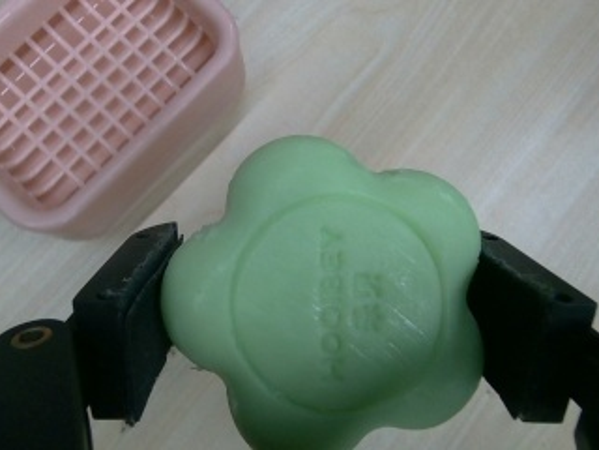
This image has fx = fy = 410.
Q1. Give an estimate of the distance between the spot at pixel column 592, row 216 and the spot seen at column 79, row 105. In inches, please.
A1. 9.8 inches or so.

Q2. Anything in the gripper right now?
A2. a green flower-shaped soap

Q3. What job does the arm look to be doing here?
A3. It seems to be moving a bar of soap, probably to or from the soap dish.

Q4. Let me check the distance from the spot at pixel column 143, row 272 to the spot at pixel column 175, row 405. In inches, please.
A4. ~5.2 inches

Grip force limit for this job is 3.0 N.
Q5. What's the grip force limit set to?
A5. 3.0 N

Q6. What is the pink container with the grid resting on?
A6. a light wood-look surface

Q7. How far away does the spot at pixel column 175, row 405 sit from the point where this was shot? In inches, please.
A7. 7.1 inches or so.

